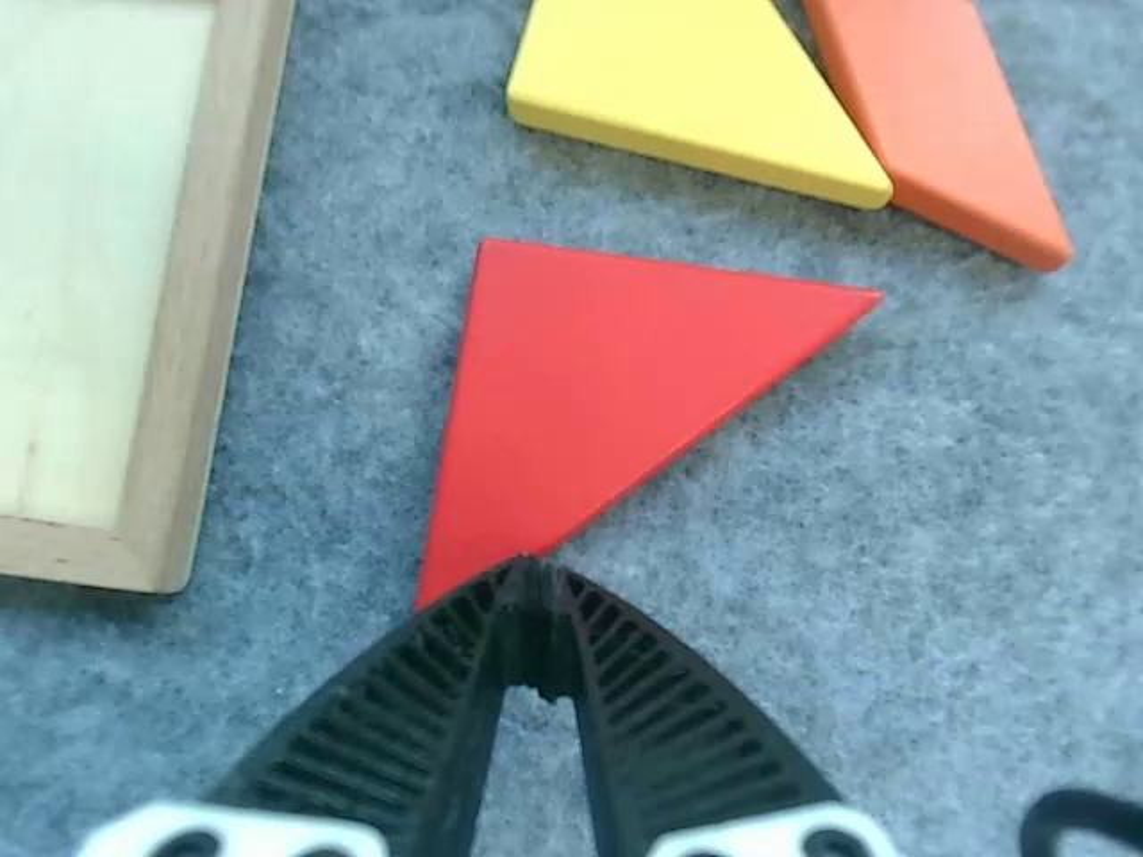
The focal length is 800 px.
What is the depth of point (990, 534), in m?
0.135
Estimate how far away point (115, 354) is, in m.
0.137
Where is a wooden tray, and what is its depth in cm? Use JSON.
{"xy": [136, 102], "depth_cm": 14.6}
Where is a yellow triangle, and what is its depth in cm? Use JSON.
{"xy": [704, 84], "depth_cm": 13.8}
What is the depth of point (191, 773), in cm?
13.1
